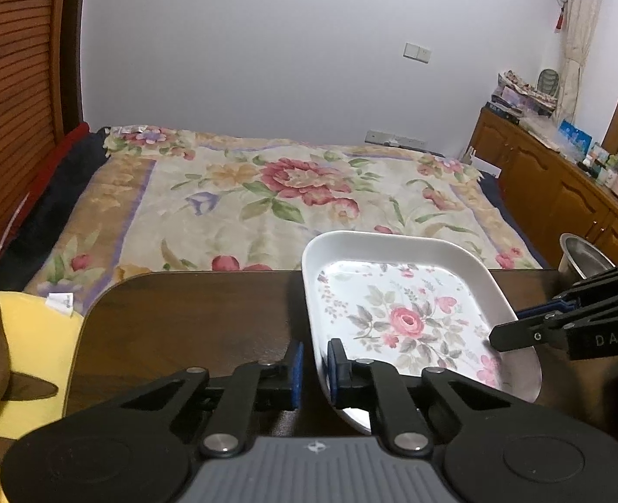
Q1. What's the depth to the power strip at (396, 138), in inches?
A1. about 76.9 inches

Q2. Depth estimate for the bed at (272, 197), please. (in inches)
A2. about 31.5 inches

Q3. What's the distance to the light switch at (413, 52) from the camera position, in inches?
A3. about 62.0 inches

Q4. Between the dark brown wooden counter at (186, 318) and the spot at pixel (200, 15), which is nearer the lens?
A4. the dark brown wooden counter at (186, 318)

Q5. Find the depth of the long wooden cabinet at (554, 188). (in inches)
A5. about 51.1 inches

